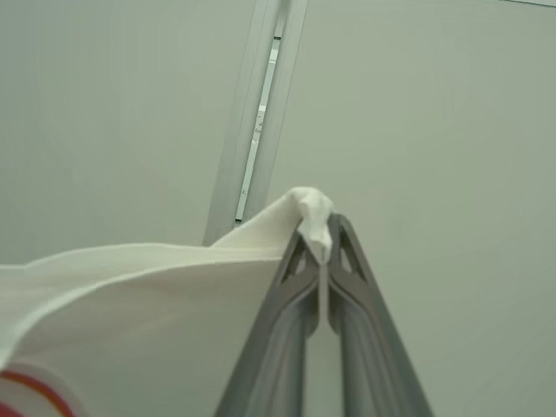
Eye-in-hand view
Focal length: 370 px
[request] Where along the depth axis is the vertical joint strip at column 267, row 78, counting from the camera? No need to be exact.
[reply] ~50 cm.
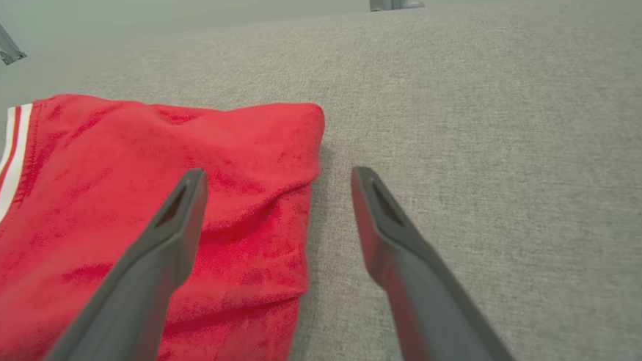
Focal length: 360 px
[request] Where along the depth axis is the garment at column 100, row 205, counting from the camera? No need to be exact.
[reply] ~18 cm.
